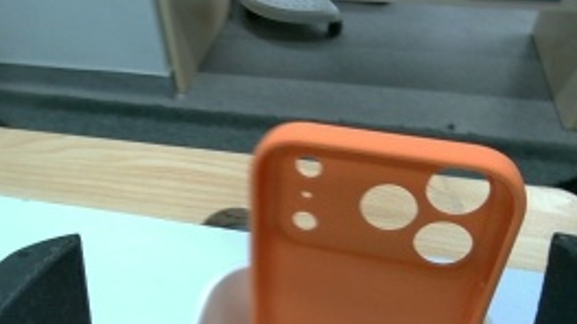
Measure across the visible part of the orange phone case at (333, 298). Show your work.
Physical span ~ 7.3 cm
Opposite edges: (254, 288), (482, 318)
Apparent span = sqrt((482 - 254)**2 + (318 - 288)**2) = 230 px
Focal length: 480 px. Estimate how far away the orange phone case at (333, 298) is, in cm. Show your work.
Distance = focal length * physical span / apparent span = 480 * 7.3 / 230 = 15.2 cm
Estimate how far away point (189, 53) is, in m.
1.514
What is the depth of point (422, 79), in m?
1.520
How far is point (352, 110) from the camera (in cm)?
143.0
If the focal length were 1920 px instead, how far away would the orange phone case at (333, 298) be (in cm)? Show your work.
Distance = focal length * physical span / apparent span = 1920 * 7.3 / 230 = 60.9 cm
